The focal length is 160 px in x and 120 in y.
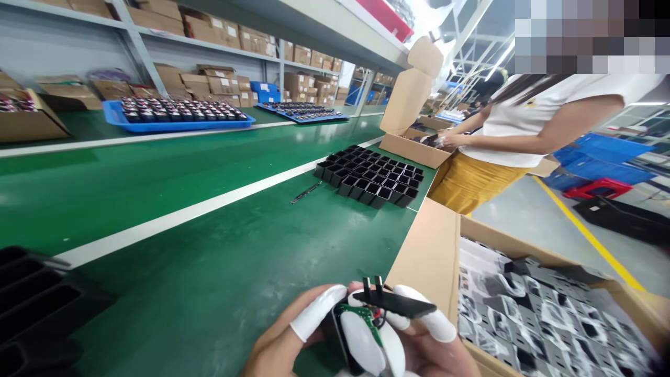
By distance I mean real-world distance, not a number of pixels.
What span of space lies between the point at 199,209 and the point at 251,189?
111 mm

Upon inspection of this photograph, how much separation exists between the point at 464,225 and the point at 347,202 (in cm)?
47.9

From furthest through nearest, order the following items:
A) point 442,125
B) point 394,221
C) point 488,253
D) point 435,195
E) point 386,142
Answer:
point 442,125, point 435,195, point 386,142, point 488,253, point 394,221

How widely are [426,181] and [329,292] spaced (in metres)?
0.64

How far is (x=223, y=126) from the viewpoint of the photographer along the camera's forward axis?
2.159ft

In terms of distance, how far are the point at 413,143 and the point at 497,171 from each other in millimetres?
369

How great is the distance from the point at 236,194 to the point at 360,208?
299 mm

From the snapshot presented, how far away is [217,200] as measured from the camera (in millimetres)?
352

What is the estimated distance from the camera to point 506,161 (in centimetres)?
64.2

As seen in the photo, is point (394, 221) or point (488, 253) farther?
point (488, 253)

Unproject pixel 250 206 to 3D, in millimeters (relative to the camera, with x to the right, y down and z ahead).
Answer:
(-176, 55, 354)

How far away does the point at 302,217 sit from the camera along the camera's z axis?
361mm

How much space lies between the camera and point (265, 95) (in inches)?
112.36

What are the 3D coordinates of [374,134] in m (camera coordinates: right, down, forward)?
(0.489, -0.798, 1.886)

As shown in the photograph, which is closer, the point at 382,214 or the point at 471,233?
the point at 382,214

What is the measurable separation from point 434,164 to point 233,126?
88.8cm

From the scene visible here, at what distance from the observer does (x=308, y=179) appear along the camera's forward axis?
0.47 metres

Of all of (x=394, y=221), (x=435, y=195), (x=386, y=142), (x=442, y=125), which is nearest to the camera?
(x=394, y=221)

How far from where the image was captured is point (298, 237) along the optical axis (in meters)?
0.32

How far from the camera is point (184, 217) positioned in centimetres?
30.8

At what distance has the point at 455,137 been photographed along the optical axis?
2.271 feet

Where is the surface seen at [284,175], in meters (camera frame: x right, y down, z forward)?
(-0.138, -0.046, 0.473)

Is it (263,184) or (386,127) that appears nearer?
(263,184)
